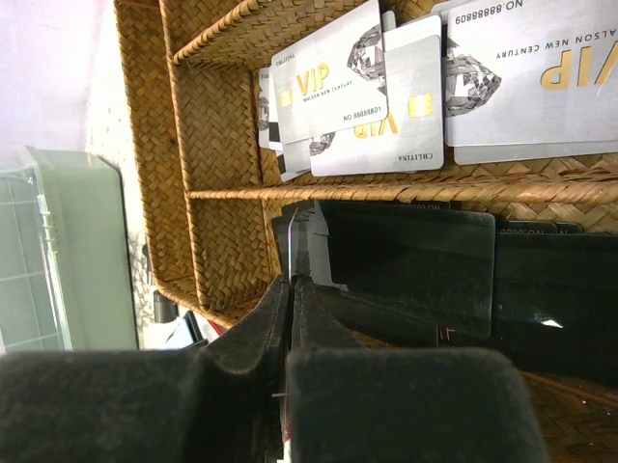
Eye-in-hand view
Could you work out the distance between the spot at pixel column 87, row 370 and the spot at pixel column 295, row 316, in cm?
Roughly 6.9 centimetres in a straight line.
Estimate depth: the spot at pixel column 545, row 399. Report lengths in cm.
It's 14.3 centimetres away.
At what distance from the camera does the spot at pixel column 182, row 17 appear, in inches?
About 9.4 inches.
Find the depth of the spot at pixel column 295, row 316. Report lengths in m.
Roughly 0.100 metres.
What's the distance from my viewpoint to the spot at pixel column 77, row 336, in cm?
Around 60.9 centimetres.
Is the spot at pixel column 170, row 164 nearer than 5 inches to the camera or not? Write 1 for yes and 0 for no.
0
